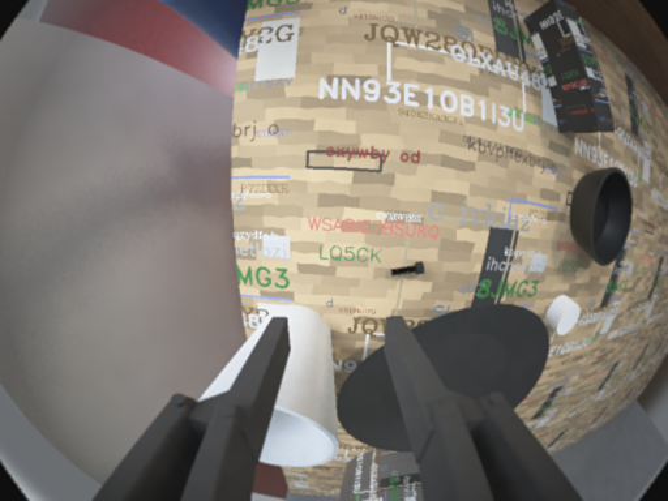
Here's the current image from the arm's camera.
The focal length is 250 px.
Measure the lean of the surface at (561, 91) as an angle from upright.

0°.

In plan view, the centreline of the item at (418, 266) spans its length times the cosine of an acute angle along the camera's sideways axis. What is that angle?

10°.

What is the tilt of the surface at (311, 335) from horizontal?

83°.

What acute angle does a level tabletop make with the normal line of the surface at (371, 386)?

63°.

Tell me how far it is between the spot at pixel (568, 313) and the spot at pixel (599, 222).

10.2 centimetres.

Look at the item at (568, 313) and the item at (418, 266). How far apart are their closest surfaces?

16.6 centimetres.

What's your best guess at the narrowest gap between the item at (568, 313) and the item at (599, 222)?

4.8 centimetres.

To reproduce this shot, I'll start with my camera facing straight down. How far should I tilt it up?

19°.

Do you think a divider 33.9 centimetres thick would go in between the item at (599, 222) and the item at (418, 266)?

No.

